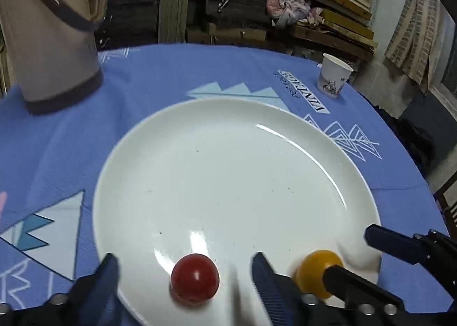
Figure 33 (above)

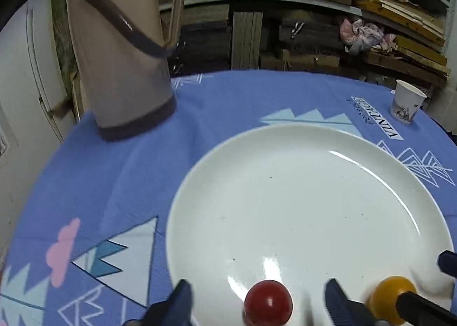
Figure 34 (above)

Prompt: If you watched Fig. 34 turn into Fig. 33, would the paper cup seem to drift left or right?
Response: left

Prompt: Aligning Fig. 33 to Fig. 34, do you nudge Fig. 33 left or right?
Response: right

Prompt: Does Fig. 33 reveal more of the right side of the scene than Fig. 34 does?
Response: yes

